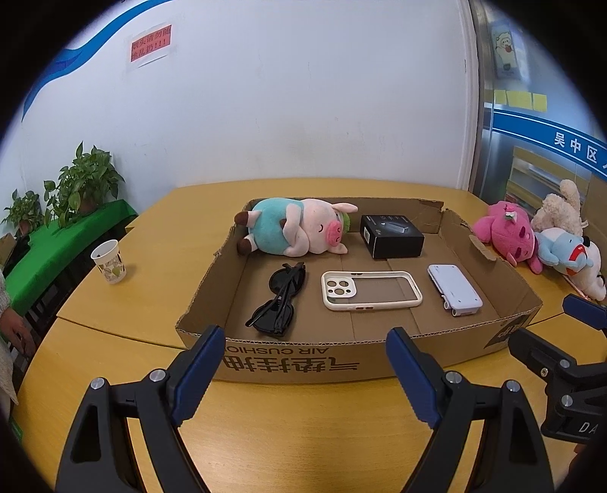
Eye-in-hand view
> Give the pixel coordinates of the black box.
(390, 234)
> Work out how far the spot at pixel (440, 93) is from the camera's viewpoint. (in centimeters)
65.3
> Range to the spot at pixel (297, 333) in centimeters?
28.5
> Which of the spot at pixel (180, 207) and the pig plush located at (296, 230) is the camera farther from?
spot at pixel (180, 207)
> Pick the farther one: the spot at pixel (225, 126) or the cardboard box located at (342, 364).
spot at pixel (225, 126)
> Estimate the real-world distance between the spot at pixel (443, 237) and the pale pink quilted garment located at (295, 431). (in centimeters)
not found
